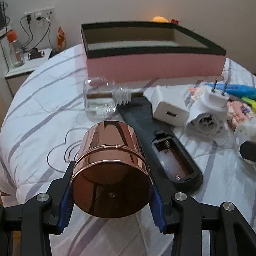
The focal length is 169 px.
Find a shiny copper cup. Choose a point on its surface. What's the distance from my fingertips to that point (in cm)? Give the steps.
Where the fingertips would meet: pixel (109, 165), depth ~ 13.1 cm
Shiny copper cup: pixel (112, 171), depth ~ 8.1 cm
Forward = object depth - fingertip depth = 8.1 - 13.1 = -5.0 cm
Right of the fingertips ~ 0.2 cm
Down from the fingertips ~ -1.0 cm
Total distance = sqrt(forward**2 + right**2 + down**2) = sqrt((-5.0)**2 + 0.2**2 + (-1.0)**2) = 5.1 cm
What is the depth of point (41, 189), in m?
0.137
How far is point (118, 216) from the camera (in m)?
0.093
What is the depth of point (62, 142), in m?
0.175
